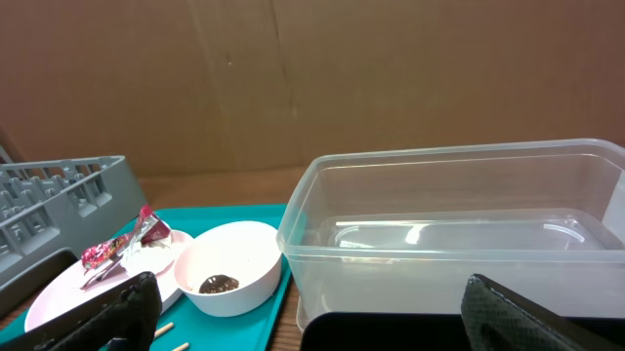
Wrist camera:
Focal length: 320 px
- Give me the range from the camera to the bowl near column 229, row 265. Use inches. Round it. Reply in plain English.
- In camera coordinates, the bowl near column 229, row 265 has a depth of 15 inches.
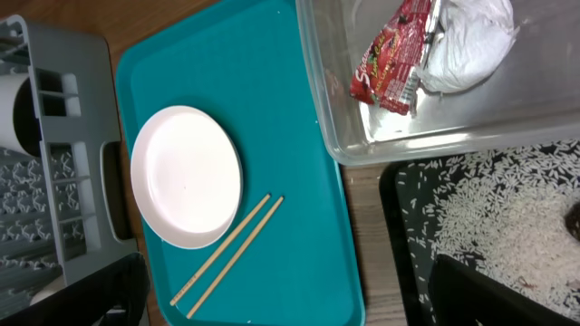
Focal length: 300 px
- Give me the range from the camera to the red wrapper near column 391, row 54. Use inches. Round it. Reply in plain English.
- In camera coordinates, the red wrapper near column 391, row 54 has a depth of 10 inches.
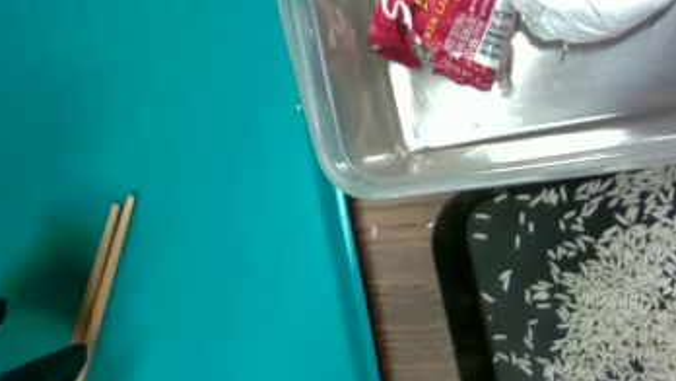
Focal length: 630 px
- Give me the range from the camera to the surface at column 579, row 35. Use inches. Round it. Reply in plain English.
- In camera coordinates, the surface at column 579, row 35 has a depth of 11 inches.
